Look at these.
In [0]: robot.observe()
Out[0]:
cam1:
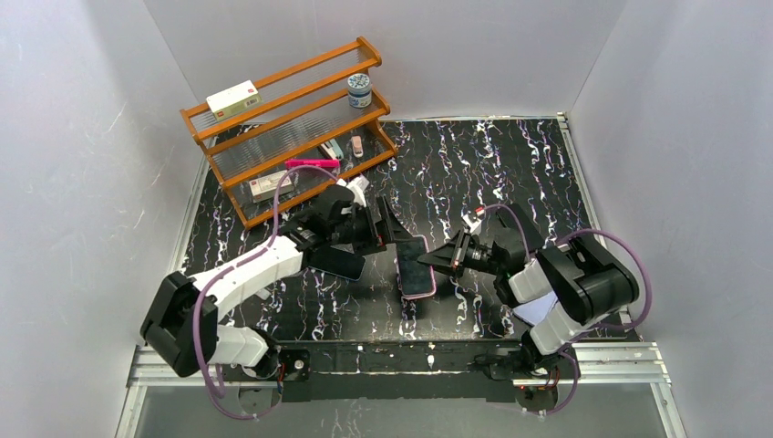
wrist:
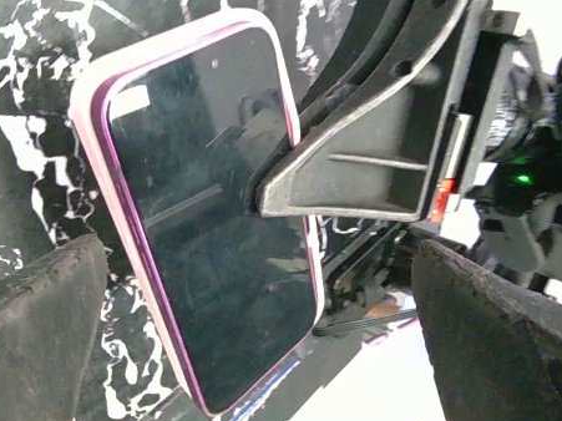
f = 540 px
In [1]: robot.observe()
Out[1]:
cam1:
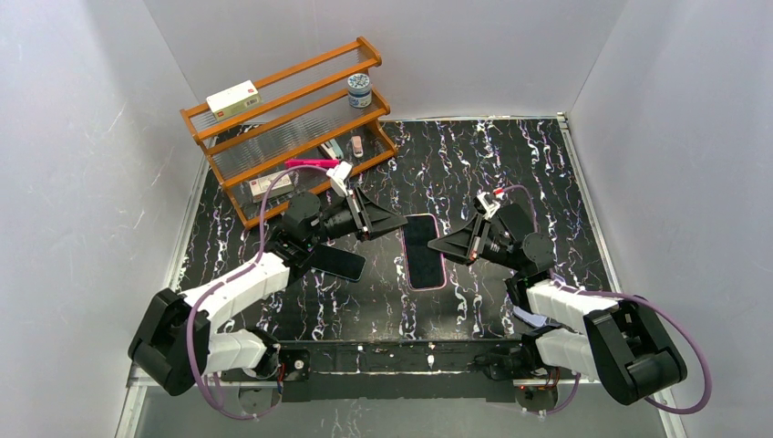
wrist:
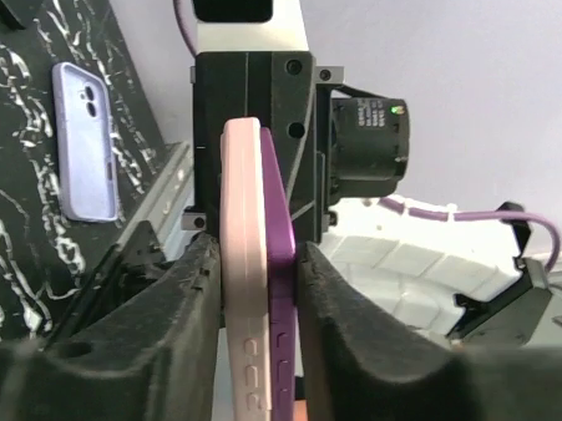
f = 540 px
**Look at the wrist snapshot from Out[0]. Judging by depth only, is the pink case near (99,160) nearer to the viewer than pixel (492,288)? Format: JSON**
{"value": false}

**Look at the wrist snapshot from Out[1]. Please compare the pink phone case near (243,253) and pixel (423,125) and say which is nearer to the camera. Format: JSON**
{"value": "pink phone case near (243,253)"}

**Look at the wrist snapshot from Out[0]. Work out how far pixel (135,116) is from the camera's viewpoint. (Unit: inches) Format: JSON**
{"value_in": 6.2}

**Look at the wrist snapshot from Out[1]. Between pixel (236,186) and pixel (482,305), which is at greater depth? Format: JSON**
{"value": "pixel (482,305)"}

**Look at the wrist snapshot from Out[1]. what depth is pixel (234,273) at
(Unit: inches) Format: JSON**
{"value_in": 5.2}

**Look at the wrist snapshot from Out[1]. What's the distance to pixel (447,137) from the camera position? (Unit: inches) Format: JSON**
{"value_in": 28.6}

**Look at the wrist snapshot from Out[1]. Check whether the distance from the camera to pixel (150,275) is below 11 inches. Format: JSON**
{"value": false}

